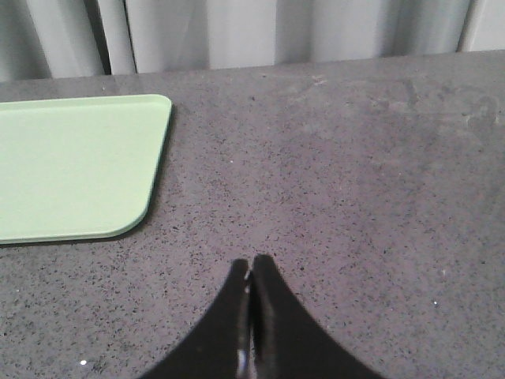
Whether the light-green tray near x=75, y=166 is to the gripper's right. No
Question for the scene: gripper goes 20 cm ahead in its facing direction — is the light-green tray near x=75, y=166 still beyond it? Yes
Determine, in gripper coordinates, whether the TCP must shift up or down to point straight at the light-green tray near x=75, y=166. Down
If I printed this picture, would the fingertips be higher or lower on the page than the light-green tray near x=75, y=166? Lower
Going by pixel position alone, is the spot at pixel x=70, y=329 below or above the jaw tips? Below
